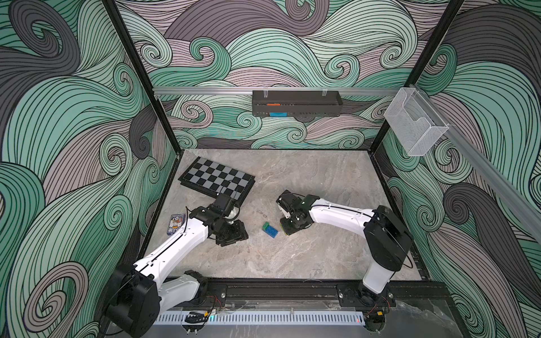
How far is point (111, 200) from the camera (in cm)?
74.2
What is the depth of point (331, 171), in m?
1.135
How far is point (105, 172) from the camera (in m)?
0.715
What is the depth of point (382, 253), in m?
0.469
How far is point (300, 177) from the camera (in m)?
1.111
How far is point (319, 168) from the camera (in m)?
1.149
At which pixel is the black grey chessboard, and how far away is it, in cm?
(221, 182), 103.3 cm
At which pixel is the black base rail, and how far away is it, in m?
(226, 294), 0.752 m
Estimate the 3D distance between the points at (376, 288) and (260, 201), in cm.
57.0
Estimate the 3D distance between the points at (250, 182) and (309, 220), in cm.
46.7
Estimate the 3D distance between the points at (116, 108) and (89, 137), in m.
0.170
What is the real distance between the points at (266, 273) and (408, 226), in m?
0.706
